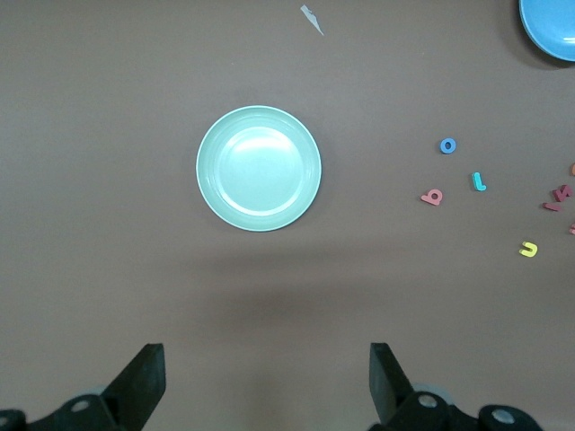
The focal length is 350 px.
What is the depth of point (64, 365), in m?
0.62
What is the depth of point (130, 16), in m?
0.54
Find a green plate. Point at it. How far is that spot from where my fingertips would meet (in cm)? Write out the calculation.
Where the fingertips would meet: at (268, 351), depth ≈ 16.4 cm
Green plate: at (258, 165), depth ≈ 57.1 cm
Ahead = object depth - fingertip depth = 57.1 - 16.4 = 40.7 cm
Right of the fingertips ≈ -4.2 cm
Down from the fingertips ≈ -15.0 cm
Straight-line distance = √(ahead² + right² + down²) = √(40.7² + (-4.2)² + (-15.0)²) = 43.6 cm
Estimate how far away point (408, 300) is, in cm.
60.6
